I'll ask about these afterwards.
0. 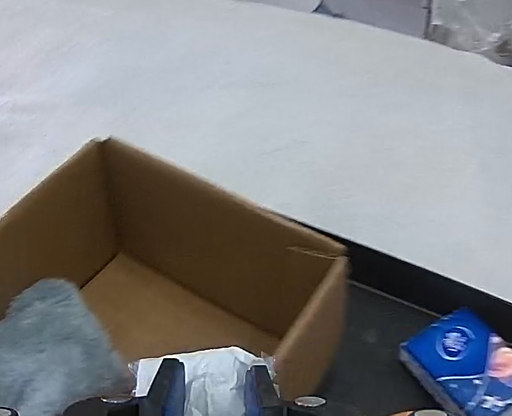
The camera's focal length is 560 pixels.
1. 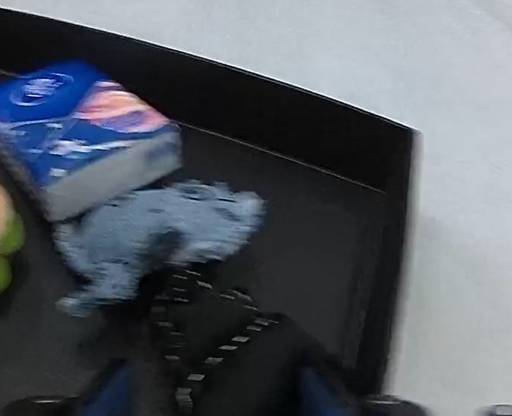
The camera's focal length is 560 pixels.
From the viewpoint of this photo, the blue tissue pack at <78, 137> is 18.4 cm away.
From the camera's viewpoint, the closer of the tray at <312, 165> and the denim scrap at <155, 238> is the denim scrap.
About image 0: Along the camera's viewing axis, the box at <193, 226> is 30.9 cm out.
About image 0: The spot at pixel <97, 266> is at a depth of 35.0 cm.
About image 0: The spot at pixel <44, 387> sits 22.3 cm from the camera.
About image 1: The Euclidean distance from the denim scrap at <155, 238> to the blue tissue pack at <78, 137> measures 4.9 cm.
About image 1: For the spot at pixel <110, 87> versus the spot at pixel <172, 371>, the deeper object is the spot at pixel <110, 87>.
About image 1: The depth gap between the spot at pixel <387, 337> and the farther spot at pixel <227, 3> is 20.7 cm.
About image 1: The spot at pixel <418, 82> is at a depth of 33.0 cm.
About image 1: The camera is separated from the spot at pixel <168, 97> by 24.4 cm.
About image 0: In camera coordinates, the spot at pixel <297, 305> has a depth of 30.1 cm.
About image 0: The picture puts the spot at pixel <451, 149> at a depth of 49.4 cm.
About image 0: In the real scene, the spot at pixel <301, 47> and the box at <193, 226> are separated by 36.4 cm, point to point.
